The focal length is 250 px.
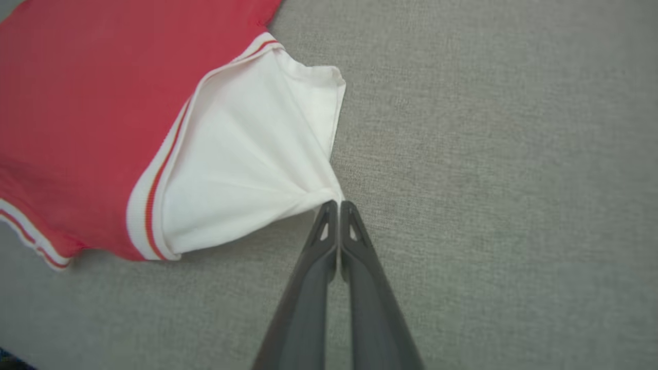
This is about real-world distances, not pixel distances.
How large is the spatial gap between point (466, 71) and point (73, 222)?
0.262 meters

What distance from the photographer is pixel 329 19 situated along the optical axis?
0.609 feet

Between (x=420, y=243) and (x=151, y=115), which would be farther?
(x=151, y=115)

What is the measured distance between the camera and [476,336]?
4.63 inches

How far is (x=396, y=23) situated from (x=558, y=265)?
180 mm

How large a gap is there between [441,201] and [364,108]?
7.0cm

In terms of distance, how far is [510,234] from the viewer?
13.1 centimetres

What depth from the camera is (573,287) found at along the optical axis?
0.395 ft

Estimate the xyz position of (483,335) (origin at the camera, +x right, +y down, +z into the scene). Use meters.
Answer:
(0.073, 0.072, 0.117)

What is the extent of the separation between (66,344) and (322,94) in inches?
8.43

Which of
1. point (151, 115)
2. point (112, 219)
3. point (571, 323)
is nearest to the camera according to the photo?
point (571, 323)

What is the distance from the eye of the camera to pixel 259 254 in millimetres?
143

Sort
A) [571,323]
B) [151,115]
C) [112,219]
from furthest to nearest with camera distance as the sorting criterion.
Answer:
[151,115] → [112,219] → [571,323]

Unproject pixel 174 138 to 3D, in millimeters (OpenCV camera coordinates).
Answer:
(-96, -28, 155)

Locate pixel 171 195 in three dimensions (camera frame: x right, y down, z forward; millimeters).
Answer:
(-88, 6, 142)

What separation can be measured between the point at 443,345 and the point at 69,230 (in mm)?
221

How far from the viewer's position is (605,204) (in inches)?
5.14

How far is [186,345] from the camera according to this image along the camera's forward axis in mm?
133

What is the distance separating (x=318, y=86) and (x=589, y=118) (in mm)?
167

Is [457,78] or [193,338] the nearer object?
[193,338]

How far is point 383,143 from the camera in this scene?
147mm

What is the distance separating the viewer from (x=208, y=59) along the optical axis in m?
0.177
